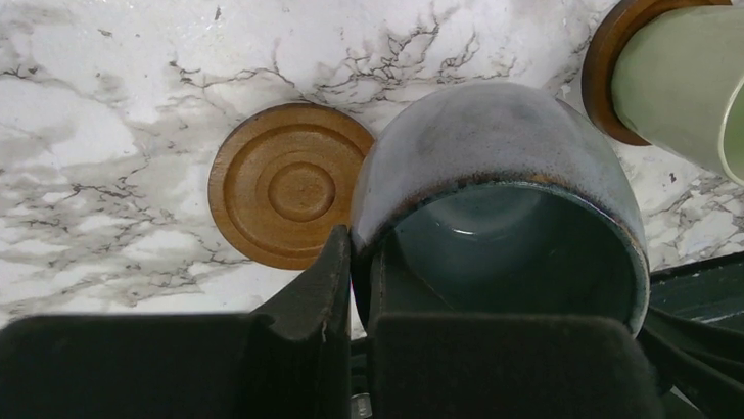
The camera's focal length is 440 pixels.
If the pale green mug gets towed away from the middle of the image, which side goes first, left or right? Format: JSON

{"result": "right"}

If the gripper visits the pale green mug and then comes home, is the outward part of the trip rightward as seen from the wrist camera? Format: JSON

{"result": "yes"}

